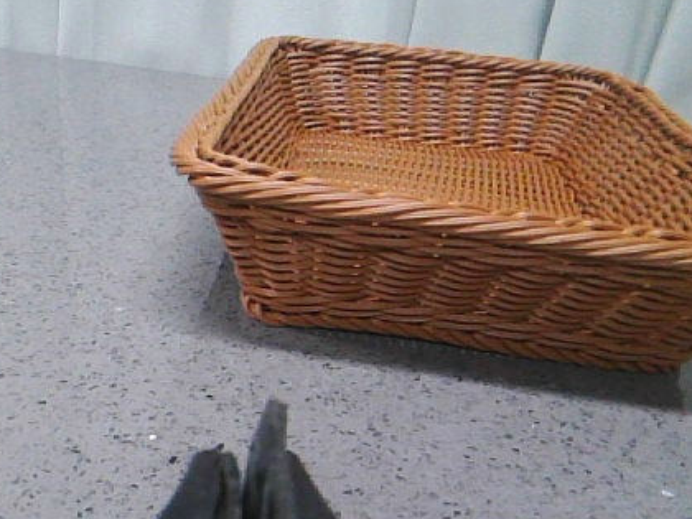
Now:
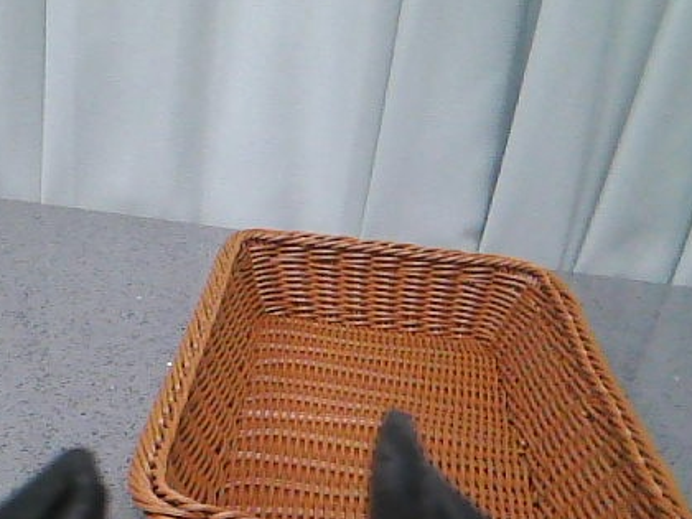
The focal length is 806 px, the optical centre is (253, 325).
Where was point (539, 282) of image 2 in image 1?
[607, 84]
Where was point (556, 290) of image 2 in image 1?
[627, 86]
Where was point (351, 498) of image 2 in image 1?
hidden
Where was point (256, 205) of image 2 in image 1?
hidden
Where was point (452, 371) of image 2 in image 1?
[512, 176]
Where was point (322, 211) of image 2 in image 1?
hidden
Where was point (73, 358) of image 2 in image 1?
[96, 154]
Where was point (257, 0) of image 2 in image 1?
out of view
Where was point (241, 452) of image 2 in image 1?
hidden
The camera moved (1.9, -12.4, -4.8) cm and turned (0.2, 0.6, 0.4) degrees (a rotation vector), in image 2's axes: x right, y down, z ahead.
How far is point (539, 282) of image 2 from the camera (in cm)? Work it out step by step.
In image 1: (607, 84)
Lens distortion: small
With the camera's turn undone = (607, 84) rotated by (-0.2, -0.6, -0.4) degrees = (595, 86)
Parallax in y = 86 - 282 = -196 px
Pixels from centre = 86 - 325 = -239 px
Depth = (focal length * move down - pixels from centre * move ahead) / parallax = (806 * (-12.4) - (-239) * (-4.8)) / (-196) = (-9994.4 - 1147.2) / (-196) = -11141.6 / (-196) = 56.8 cm
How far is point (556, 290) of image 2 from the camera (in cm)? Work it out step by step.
In image 1: (627, 86)
Lens distortion: small
With the camera's turn undone = (627, 86) rotated by (-0.2, -0.6, -0.4) degrees = (615, 88)
Parallax in y = 88 - 290 = -202 px
Pixels from centre = 88 - 325 = -237 px
Depth = (focal length * move down - pixels from centre * move ahead) / parallax = (806 * (-12.4) - (-237) * (-4.8)) / (-202) = (-9994.4 - 1137.6) / (-202) = -11132 / (-202) = 55.1 cm
